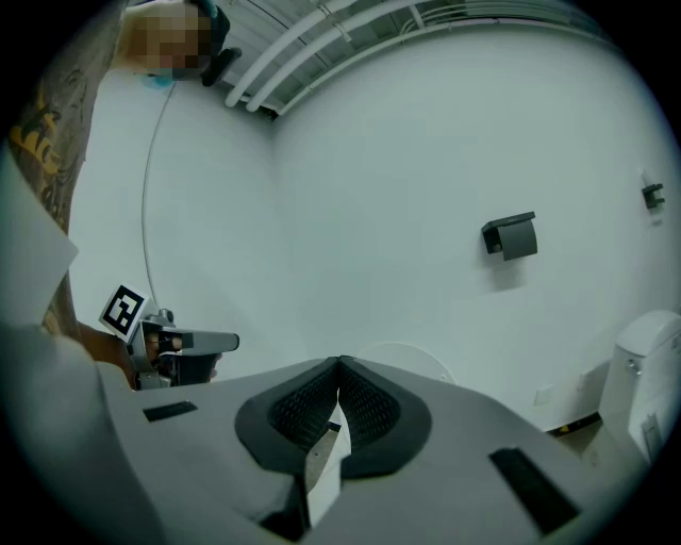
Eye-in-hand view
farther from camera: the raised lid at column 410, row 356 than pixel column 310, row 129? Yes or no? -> No
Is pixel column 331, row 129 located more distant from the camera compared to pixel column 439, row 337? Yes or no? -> Yes
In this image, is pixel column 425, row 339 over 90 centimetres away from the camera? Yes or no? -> No
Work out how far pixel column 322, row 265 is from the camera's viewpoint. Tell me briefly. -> Depth: 86.8 centimetres.
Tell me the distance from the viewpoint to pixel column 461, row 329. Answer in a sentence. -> The camera is 52.3 centimetres from pixel column 461, row 329.
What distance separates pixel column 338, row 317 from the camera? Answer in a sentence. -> It's 82.6 centimetres away.
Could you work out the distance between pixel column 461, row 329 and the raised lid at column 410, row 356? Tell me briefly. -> Estimated: 33.6 centimetres.
